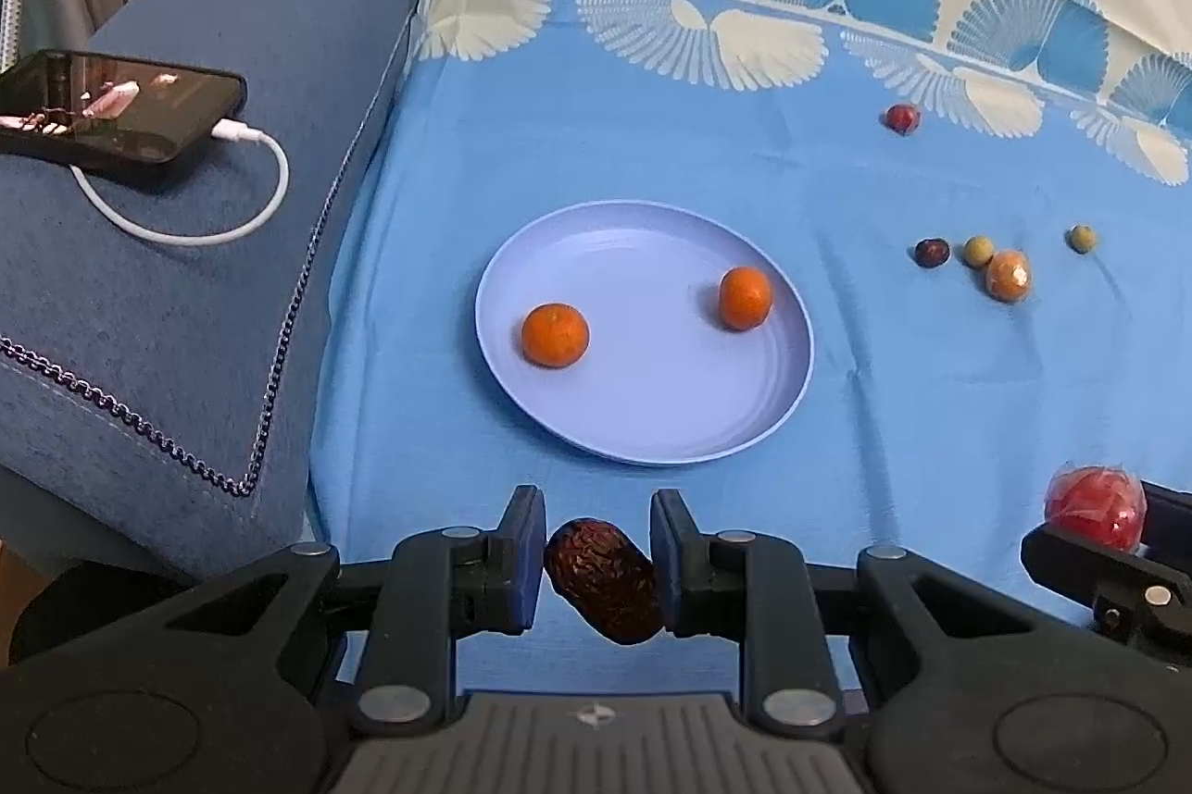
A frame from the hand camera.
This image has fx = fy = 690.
true width of the small orange near column 557, row 334:
0.037m.
the fruit near column 1092, row 502 z distance from camera:
0.149m.
the small orange near column 557, row 334 z distance from camera:
0.375m.
